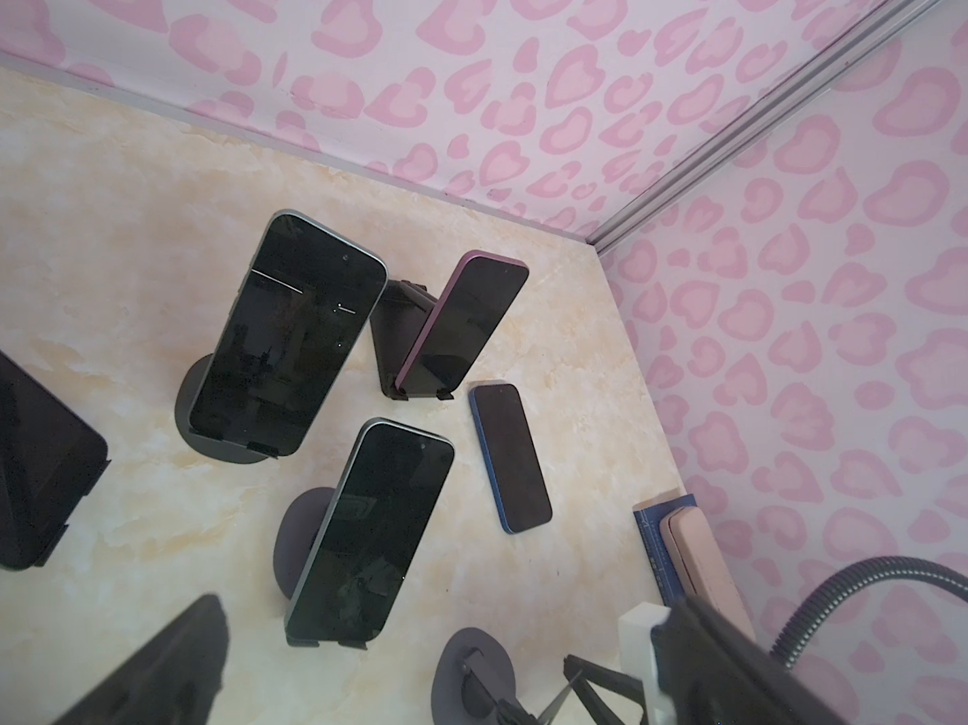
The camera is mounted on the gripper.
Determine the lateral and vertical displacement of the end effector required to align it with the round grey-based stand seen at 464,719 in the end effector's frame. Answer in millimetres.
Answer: 18 right, 308 down
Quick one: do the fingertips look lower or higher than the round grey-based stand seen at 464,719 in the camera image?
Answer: Higher
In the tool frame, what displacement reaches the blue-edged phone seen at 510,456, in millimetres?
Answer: 74 right, 215 down, 330 forward
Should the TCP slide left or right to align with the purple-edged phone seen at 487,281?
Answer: right
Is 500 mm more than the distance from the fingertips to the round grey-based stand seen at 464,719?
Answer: Yes
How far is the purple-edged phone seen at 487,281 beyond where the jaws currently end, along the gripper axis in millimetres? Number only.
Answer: 293
